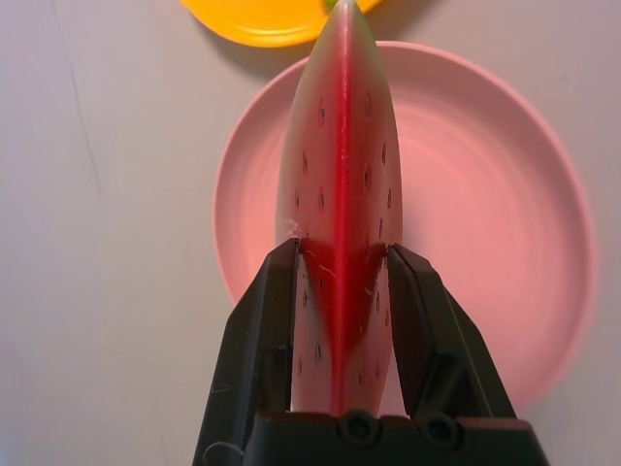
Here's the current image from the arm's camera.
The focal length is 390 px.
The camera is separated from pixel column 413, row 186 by 18.8 centimetres.
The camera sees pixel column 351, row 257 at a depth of 10.0 centimetres.
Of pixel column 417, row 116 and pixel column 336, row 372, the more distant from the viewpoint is pixel column 417, row 116.
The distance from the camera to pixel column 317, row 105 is 10.6 centimetres.
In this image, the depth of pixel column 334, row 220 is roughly 9.8 centimetres.
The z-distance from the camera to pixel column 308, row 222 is 11.5 centimetres.
